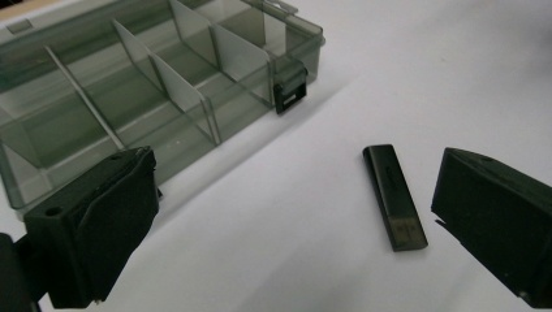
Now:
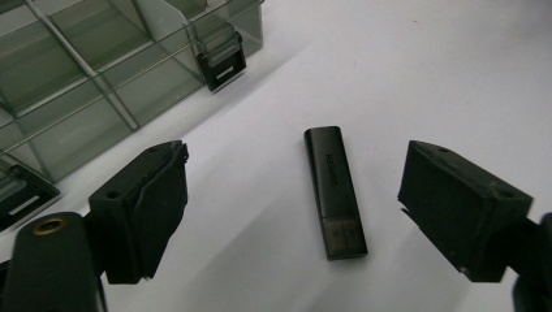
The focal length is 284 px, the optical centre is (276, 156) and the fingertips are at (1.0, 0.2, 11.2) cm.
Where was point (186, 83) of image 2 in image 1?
[256, 108]
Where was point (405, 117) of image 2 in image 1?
[445, 138]
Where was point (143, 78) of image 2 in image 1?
[233, 103]
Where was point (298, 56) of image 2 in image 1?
[348, 87]
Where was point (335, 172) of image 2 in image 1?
[393, 180]
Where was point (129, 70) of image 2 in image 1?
[226, 97]
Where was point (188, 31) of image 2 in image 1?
[270, 67]
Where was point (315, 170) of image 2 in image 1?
[376, 179]
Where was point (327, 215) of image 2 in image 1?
[391, 213]
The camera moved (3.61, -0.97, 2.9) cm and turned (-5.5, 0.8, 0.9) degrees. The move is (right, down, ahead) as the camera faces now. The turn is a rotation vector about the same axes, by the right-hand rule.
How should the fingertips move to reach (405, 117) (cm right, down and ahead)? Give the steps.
In image 1: (445, 138)
Lens distortion: small
Corrected for the turn = (445, 138) rotated by (5.5, -0.8, -0.9) degrees = (441, 108)
Parallax in x = 441 - 405 = 36 px
Pixels from centre = 441 - 276 = 165 px
Depth = (focal length * move right - pixels from centre * move ahead) / parallax = (284 * 3.61 - 165 * 2.9) / 36 = (1025.24 - 478.5) / 36 = 546.74 / 36 = 15.2 cm
Right of the camera = (x - centre x) * depth / focal length = (405 - 276) * 15.2 / 284 = 6.9 cm
Down from the camera = (y - centre y) * depth / focal length = (117 - 156) * 15.2 / 284 = -2.1 cm
From the fingertips = (right, down, depth) - fingertips = (6.9, -2.1, 15.2) - (1.0, 0.2, 11.2) = (5.9, -2.3, 4.0) cm
Would the fingertips close on that exact spot? no
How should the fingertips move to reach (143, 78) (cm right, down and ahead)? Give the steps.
In image 1: (233, 103)
Lens distortion: small
Corrected for the turn = (233, 103) rotated by (5.5, -0.8, -0.9) degrees = (227, 75)
Parallax in x = 227 - 143 = 84 px
Pixels from centre = 227 - 276 = -49 px
Depth = (focal length * move right - pixels from centre * move ahead) / parallax = (284 * 3.61 - (-49) * 2.9) / 84 = (1025.24 - (-142.1)) / 84 = 1167.34 / 84 = 13.9 cm
Right of the camera = (x - centre x) * depth / focal length = (143 - 276) * 13.9 / 284 = -6.5 cm
Down from the camera = (y - centre y) * depth / focal length = (78 - 156) * 13.9 / 284 = -3.8 cm
From the fingertips = (right, down, depth) - fingertips = (-6.5, -3.8, 13.9) - (1.0, 0.2, 11.2) = (-7.5, -4.0, 2.7) cm
Would the fingertips close on that exact spot? no
